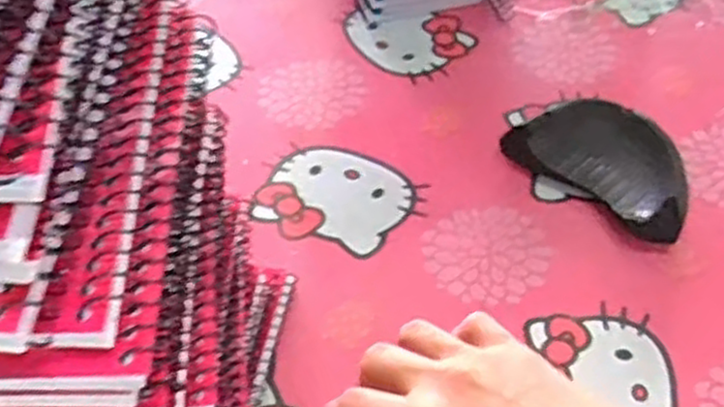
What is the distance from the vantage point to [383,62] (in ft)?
1.674

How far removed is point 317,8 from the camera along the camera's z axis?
552 mm

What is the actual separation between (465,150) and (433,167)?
2.5 cm

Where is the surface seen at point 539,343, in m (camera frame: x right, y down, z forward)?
(0.089, 0.070, 0.386)

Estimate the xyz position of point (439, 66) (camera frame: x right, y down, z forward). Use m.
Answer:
(0.051, -0.090, 0.509)

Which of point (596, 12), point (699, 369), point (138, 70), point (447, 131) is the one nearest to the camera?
point (138, 70)

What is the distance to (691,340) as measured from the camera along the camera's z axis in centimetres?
38.3

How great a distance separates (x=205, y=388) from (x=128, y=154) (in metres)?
0.087

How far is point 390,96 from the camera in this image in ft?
1.610

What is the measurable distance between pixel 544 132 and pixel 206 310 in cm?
24.5

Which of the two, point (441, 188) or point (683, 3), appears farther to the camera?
point (683, 3)

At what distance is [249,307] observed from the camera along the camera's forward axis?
36.5 cm

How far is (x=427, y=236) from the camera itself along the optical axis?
426 mm

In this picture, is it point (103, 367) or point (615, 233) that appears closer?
point (103, 367)

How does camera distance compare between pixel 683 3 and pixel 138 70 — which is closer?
pixel 138 70

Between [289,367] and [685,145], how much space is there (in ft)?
0.899

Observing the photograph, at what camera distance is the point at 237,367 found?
1.114 feet

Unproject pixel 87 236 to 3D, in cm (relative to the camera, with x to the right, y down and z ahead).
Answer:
(-6.7, 0.8, 18.9)

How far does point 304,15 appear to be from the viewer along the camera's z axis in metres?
0.546

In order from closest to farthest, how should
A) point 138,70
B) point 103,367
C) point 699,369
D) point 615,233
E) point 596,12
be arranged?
point 103,367
point 138,70
point 699,369
point 615,233
point 596,12

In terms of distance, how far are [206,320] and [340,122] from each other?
232 mm

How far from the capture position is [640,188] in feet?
1.376

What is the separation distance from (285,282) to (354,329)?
0.144ft
